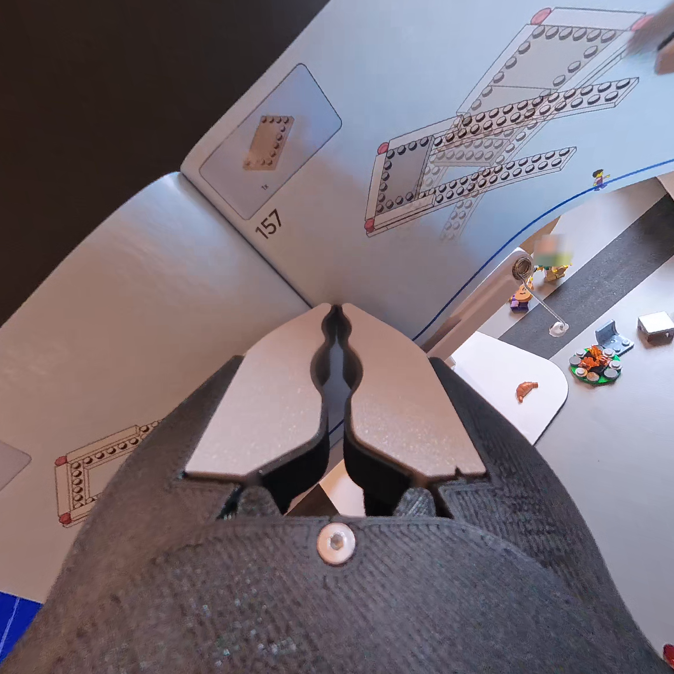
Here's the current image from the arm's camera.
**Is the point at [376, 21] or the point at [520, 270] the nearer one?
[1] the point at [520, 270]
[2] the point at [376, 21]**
2

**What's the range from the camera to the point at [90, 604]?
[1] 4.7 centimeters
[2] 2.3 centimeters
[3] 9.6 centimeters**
1

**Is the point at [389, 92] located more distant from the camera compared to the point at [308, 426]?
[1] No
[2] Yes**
2

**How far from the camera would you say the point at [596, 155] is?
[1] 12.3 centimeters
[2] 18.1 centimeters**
1

